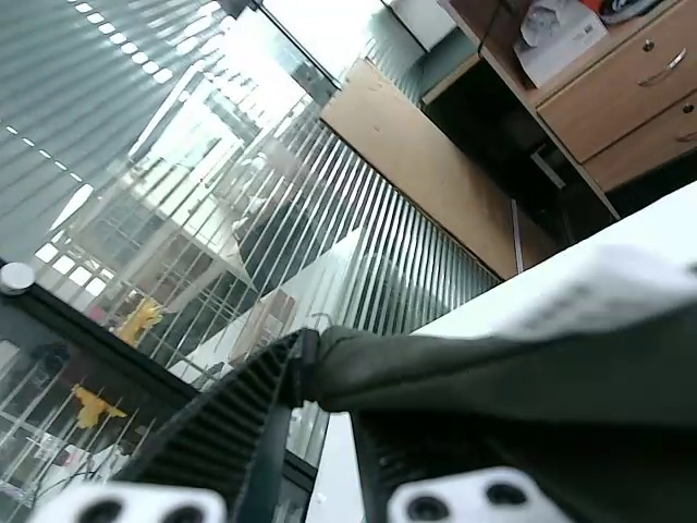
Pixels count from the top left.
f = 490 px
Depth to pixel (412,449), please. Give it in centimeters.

It's roughly 8.4 cm from the lens.

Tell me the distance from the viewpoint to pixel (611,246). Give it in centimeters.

Pixel (611,246) sits about 52.1 cm away.

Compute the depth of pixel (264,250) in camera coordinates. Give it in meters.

About 1.181 m from the camera.

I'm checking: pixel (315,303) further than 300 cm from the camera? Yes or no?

no

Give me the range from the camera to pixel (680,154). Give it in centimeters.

Looks like 130.2 cm.

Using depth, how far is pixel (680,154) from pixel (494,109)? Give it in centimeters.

~93.5 cm

